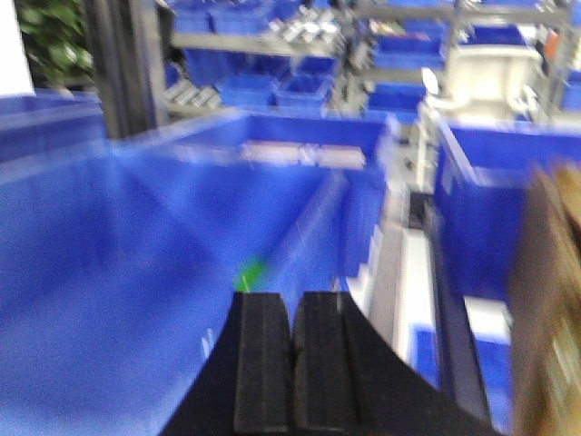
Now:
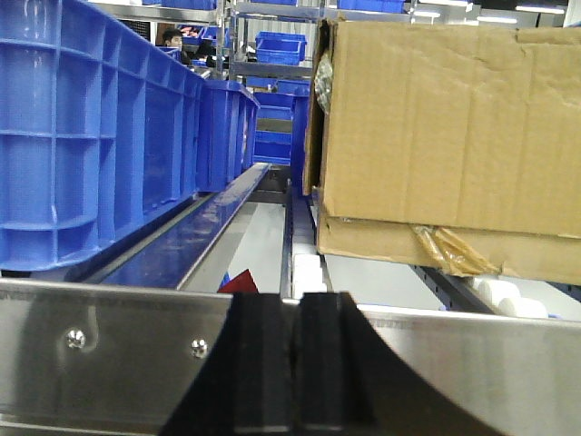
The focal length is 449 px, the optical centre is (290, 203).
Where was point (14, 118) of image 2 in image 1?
out of view
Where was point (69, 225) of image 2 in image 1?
out of view
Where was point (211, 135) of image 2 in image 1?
[348, 227]
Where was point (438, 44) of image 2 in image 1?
out of view
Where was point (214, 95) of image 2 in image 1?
[354, 182]
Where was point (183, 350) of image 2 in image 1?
out of view
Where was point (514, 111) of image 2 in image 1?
out of view
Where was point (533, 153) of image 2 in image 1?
out of view
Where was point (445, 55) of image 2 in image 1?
out of view
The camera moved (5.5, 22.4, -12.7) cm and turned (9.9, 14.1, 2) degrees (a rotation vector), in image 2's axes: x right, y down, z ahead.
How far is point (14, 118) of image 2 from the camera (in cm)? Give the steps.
Match in image 1: out of view, so can't triangulate
Estimated depth ≈ 25.6 cm
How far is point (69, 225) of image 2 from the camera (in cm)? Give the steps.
Match in image 1: out of view, so can't triangulate
Estimated depth ≈ 27.8 cm
